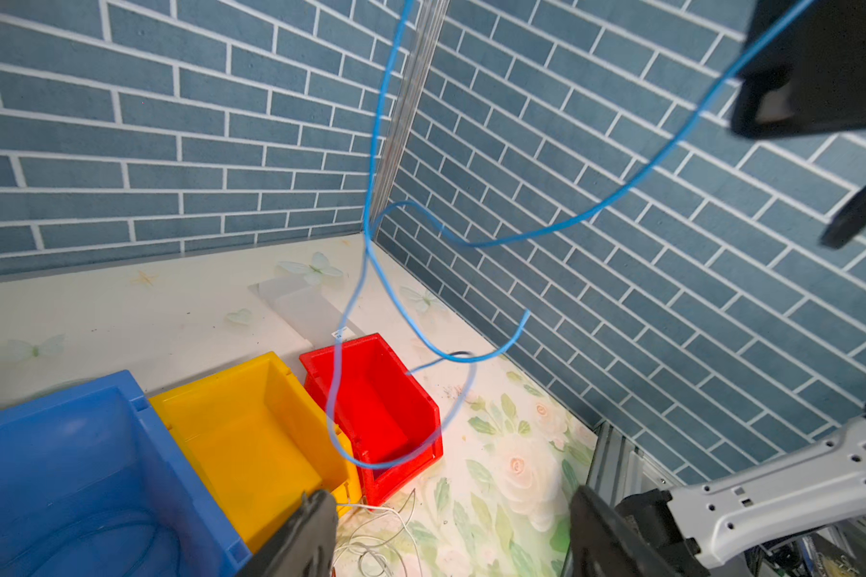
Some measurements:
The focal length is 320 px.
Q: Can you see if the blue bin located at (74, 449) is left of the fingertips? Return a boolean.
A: true
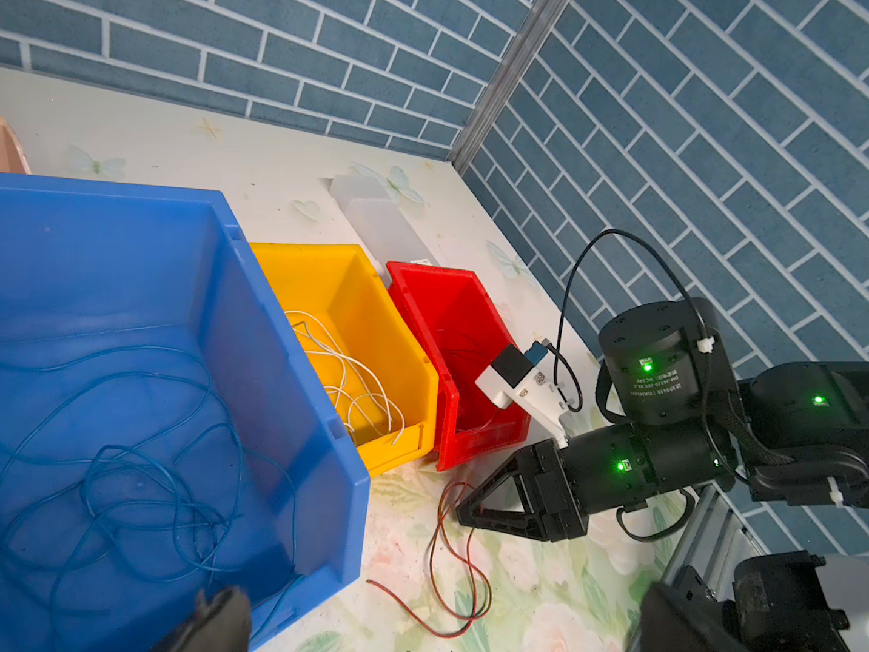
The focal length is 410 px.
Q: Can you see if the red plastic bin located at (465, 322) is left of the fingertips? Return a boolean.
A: false
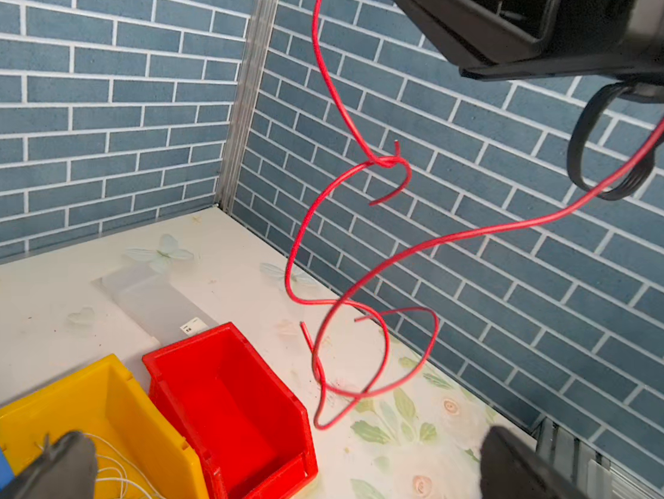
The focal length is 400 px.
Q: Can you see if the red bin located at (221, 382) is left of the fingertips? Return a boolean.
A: true
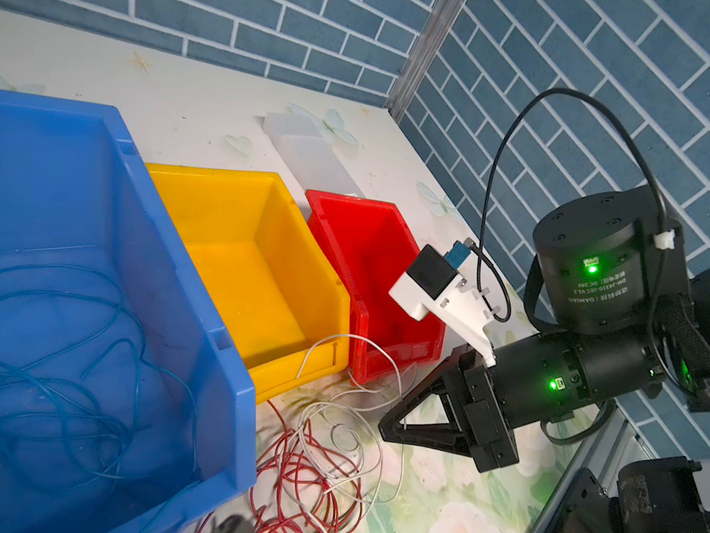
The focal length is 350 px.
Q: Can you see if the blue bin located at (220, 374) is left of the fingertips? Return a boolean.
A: true
